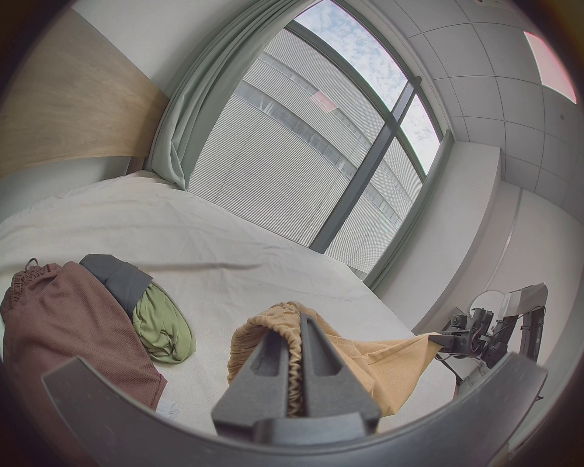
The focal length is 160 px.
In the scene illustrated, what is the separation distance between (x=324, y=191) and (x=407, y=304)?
1.649 m

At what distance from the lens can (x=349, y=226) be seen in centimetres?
157.9

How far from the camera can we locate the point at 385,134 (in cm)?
132.6

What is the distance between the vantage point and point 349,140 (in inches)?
50.95

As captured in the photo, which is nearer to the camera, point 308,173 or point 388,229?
point 308,173

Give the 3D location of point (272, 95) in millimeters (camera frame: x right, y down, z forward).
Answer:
(-135, -1010, 916)

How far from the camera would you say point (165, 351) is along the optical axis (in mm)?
170

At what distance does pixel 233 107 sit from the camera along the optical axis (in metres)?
0.857

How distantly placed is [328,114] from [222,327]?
1.550m

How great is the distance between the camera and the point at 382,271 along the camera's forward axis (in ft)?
6.052

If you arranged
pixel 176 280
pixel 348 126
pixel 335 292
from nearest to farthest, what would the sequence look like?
pixel 176 280
pixel 335 292
pixel 348 126

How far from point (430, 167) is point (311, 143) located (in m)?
1.921

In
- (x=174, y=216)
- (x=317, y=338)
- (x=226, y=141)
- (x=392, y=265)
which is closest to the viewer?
(x=317, y=338)

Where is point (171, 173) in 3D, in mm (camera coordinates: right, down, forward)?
(-710, -361, 761)

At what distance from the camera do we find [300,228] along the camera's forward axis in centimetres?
146.3

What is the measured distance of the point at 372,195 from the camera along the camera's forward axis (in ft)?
5.034

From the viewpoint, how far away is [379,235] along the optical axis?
1812mm

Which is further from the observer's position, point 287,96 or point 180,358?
point 287,96

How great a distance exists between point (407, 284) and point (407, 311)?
333 mm

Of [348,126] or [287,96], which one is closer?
[287,96]

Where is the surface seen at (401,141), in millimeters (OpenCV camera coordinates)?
(1299, -1092, 1450)

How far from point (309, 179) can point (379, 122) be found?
1086 millimetres

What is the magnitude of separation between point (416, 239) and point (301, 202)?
1584mm
